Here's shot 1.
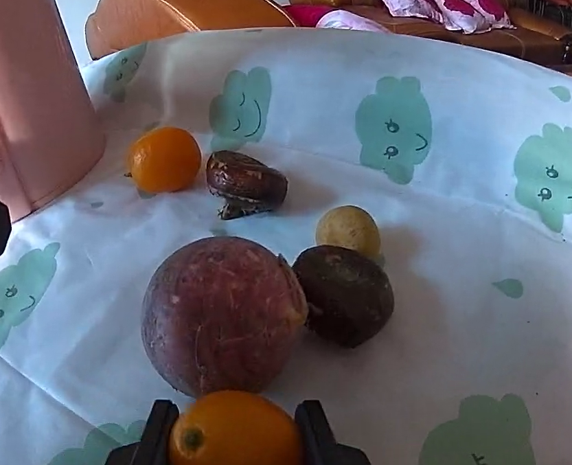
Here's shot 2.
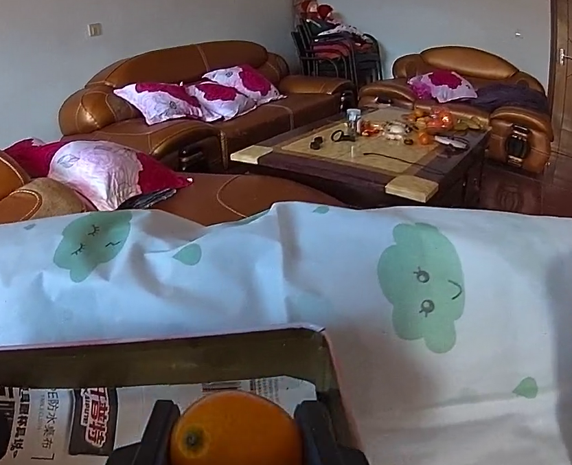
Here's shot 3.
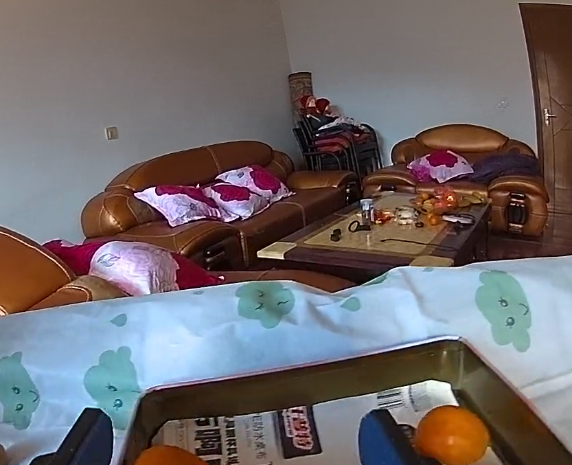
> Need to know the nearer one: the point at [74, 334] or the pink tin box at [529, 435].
the pink tin box at [529, 435]
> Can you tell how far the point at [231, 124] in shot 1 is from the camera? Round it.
27 cm
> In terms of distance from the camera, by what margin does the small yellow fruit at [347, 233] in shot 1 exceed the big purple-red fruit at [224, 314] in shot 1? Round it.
6 cm
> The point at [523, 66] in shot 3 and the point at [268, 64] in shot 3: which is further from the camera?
the point at [268, 64] in shot 3
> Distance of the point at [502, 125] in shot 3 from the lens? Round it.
376 cm
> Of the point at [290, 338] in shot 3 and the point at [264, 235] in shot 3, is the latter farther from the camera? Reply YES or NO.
YES
